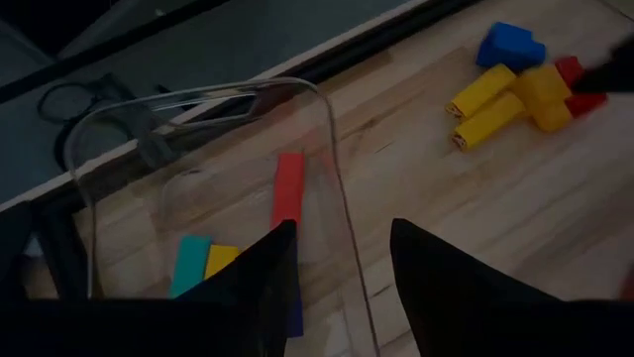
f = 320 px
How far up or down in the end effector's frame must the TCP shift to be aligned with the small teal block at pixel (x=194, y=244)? 8.6 cm down
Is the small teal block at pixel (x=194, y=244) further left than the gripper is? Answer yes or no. yes
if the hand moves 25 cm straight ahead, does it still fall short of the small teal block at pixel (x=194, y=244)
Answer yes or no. no
